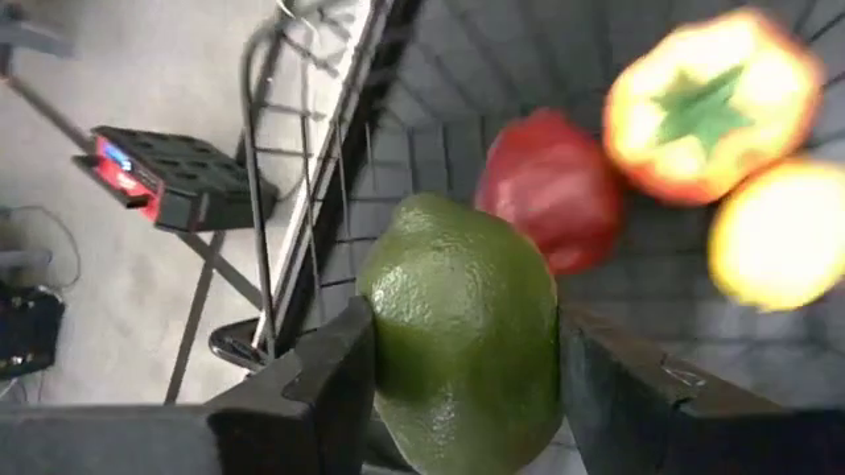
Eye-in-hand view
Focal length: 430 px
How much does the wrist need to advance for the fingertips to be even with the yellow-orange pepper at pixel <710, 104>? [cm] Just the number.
8.8
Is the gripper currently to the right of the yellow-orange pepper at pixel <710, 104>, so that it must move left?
no
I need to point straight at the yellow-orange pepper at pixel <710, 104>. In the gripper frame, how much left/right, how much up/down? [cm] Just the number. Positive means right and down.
[10.7, -4.9]
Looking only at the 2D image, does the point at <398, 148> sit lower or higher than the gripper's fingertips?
higher
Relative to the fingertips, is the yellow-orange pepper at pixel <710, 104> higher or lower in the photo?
higher
